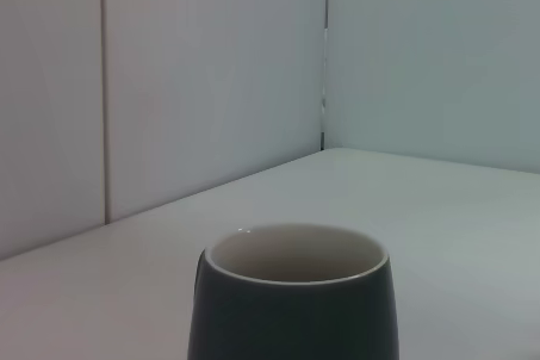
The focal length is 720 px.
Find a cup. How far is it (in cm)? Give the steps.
Position in the image: (293, 310)
Edges: (193, 316), (395, 316)
Apparent size = 395 - 193 = 202 px
Actual size: about 8.5 cm
Distance = focal length * actual size / apparent size = 720 * 8.5 / 202 = 30.3 cm
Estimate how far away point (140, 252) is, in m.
0.565
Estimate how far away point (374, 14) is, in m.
0.925
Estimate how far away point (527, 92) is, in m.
0.864
